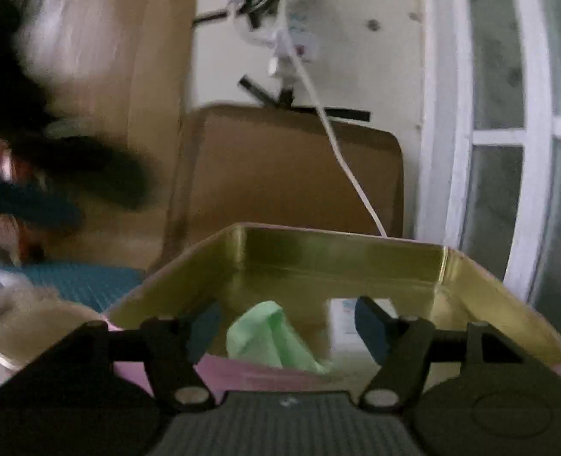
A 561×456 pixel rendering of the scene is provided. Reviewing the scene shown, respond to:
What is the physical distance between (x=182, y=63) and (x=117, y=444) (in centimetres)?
51.7

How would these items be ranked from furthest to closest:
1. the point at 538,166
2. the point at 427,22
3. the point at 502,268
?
1. the point at 427,22
2. the point at 502,268
3. the point at 538,166

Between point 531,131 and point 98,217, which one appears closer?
point 531,131

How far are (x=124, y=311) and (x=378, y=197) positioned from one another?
41.0cm

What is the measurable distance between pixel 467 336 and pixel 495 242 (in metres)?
0.371

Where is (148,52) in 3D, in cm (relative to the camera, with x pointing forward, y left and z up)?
(43.3, 21.4, 28.1)

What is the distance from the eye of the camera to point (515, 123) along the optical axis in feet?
1.037

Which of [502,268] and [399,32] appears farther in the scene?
[399,32]

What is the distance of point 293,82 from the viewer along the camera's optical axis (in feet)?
1.532

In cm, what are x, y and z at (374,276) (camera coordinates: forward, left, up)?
(39.7, -12.0, -6.2)

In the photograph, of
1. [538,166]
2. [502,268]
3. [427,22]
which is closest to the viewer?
[538,166]

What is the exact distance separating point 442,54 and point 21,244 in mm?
750

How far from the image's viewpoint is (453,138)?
1.517 feet

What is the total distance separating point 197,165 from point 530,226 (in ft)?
1.455

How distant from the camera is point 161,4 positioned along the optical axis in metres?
0.418

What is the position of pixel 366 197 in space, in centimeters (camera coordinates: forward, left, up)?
(48.2, -13.2, 4.7)

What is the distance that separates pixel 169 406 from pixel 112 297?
36.3 centimetres

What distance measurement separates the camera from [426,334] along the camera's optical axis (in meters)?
0.078

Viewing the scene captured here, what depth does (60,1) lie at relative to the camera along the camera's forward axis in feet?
1.262

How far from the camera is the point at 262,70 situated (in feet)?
1.525

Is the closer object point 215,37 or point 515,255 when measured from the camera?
point 515,255

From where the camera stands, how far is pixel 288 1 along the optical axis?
384 mm

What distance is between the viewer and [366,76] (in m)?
0.487
